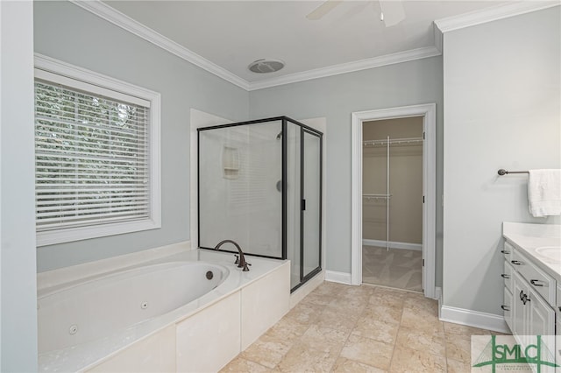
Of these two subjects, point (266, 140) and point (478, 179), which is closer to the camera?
point (478, 179)

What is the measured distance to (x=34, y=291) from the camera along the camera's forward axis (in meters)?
0.66

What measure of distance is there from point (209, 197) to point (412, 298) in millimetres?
2344

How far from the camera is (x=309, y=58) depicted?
10.4 feet

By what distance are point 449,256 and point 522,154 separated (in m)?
0.96

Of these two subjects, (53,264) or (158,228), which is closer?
(53,264)

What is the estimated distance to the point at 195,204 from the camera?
10.3ft

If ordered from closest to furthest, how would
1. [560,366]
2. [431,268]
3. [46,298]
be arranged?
1. [560,366]
2. [46,298]
3. [431,268]

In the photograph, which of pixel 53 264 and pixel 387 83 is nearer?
pixel 53 264

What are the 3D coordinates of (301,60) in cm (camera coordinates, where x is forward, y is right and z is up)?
(324, 24, 139)

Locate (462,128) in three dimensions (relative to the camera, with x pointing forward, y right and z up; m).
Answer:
(2.42, 1.49, 0.48)

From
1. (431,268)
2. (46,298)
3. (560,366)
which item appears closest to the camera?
(560,366)

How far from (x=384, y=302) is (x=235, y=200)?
1.82 metres

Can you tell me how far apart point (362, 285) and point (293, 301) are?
1.00m

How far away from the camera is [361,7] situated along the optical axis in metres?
2.28

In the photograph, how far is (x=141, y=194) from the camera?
2.63 metres

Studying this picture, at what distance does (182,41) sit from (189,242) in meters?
1.97

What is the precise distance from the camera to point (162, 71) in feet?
9.07

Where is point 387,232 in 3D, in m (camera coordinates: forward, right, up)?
(5.23, 1.91, -0.82)

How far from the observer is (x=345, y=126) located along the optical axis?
3.43 meters

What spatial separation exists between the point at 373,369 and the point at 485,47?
2.55 m

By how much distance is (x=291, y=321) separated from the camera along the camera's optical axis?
2.53 m

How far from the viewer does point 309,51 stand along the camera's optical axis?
3016mm
